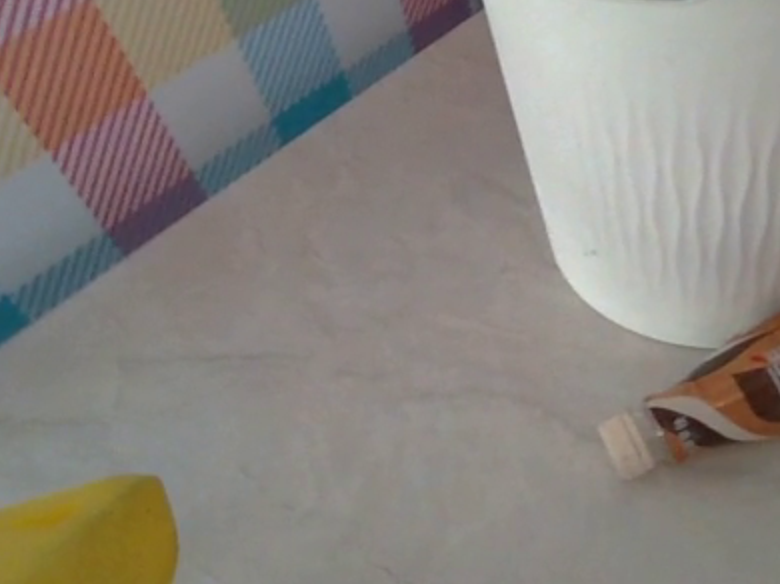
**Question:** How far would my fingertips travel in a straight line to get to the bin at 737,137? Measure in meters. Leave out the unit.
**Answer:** 0.273

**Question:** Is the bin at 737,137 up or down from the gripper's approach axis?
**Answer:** down

